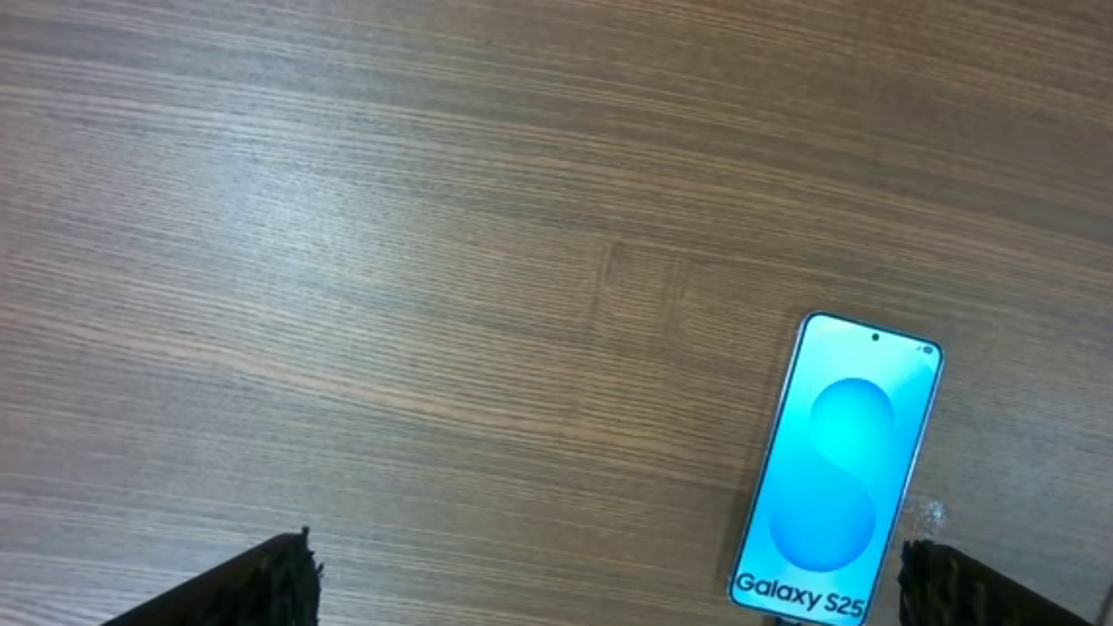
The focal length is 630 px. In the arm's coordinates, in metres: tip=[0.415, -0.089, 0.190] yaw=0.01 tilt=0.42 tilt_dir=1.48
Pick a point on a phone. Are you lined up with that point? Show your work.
Phone: at (863, 369)
Going straight down, the gripper lands at: (598, 403)
Gap right in the picture ~ 0.125 m
Gap up in the picture ~ 0.018 m
Picture right, in the arm's axes = (cos(yaw), sin(yaw)) = (cos(0.01), sin(0.01)) = (1.000, 0.010)
Picture up, in the arm's axes = (-sin(yaw), cos(yaw)) = (-0.010, 1.000)
Move = gap right * picture right + gap up * picture up = 0.125 * (1.000, 0.010) + 0.018 * (-0.010, 1.000) = (0.125, 0.019) m
New position = tip + move = (0.415, -0.089) + (0.125, 0.019) = (0.540, -0.070) m
Distance to move = sqrt(0.125**2 + 0.019**2) = 0.126 m
Lined up (within 0.02 m)? 0.126 >= 0.02, so no
